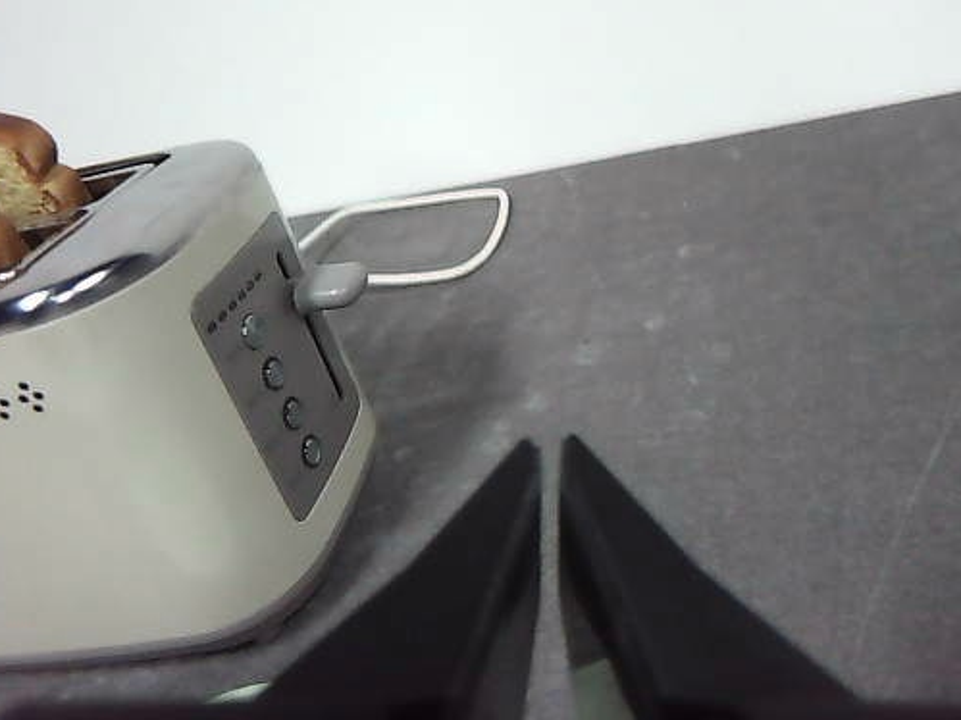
Is this statement false or true: the toaster located at column 124, row 414 is not to the right of the grey lever located at column 330, row 287? true
Which of the grey lever located at column 330, row 287 or the toaster located at column 124, row 414 could be slid left, as the camera sees it, without getting any closer to the other? the toaster
If each object's y is its pixel distance from the top edge of the image, which is nearer zero, the grey lever located at column 330, row 287 or the toaster located at column 124, row 414? the grey lever
